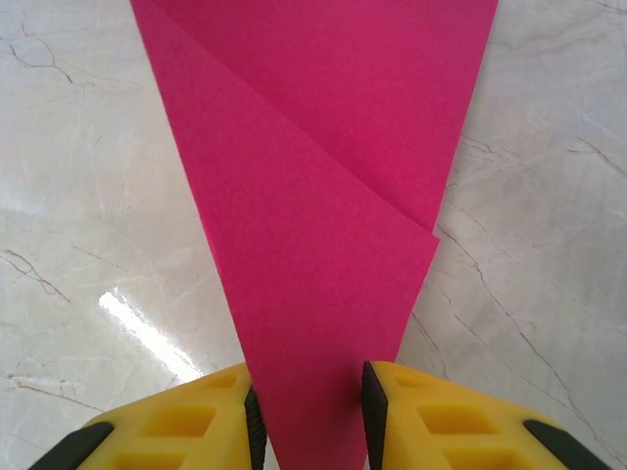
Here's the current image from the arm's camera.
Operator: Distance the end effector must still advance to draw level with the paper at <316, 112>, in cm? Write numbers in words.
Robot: six centimetres
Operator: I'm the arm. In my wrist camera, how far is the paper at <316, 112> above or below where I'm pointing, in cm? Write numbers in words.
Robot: up by five centimetres
